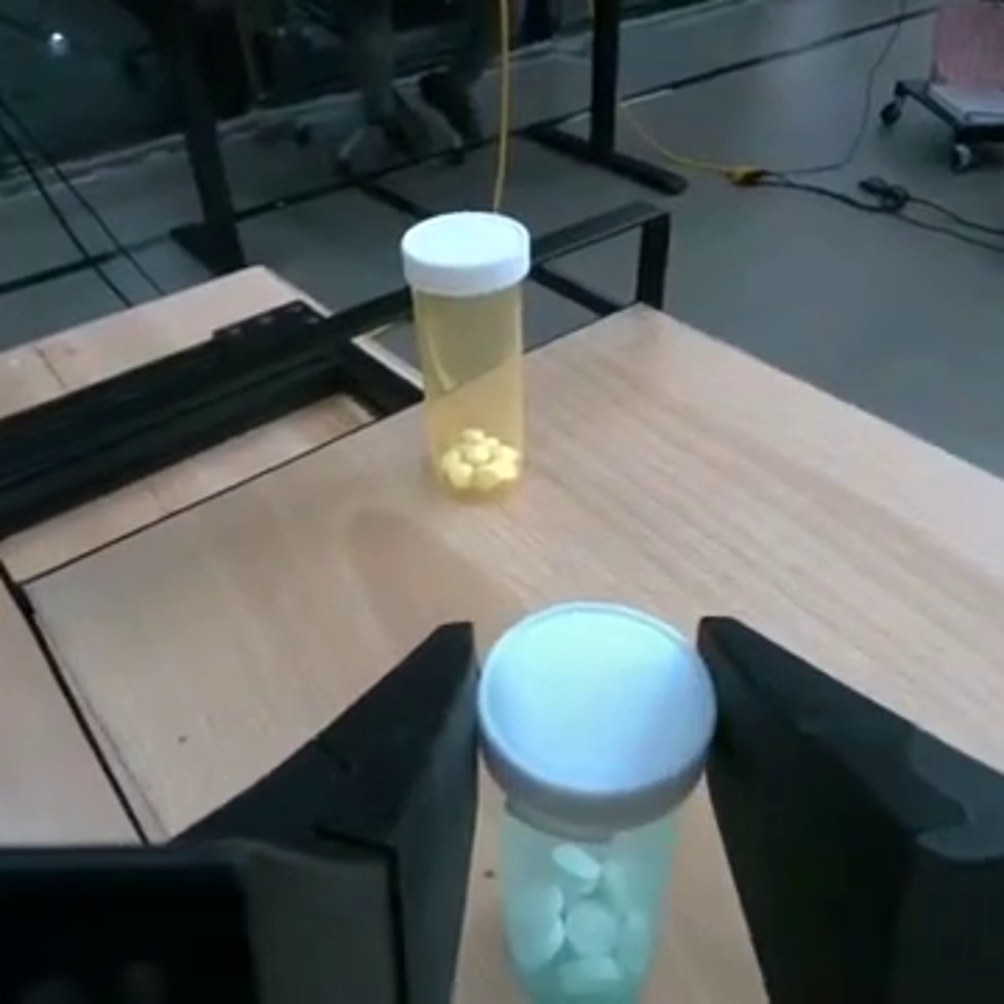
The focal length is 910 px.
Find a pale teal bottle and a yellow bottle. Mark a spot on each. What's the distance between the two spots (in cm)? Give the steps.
Pale teal bottle: at (595, 701), depth ≈ 9.6 cm
Yellow bottle: at (467, 249), depth ≈ 18.7 cm
Offset across the image ≈ 7.6 cm
Depth offset = 18.7 - 9.6 = 9.1 cm
Straight-line distance = √(offset across the image² + depth offset²) = √(7.6² + 9.1²) = 11.9 cm
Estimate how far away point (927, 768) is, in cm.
6.8
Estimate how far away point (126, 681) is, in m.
0.179
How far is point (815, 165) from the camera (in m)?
3.009
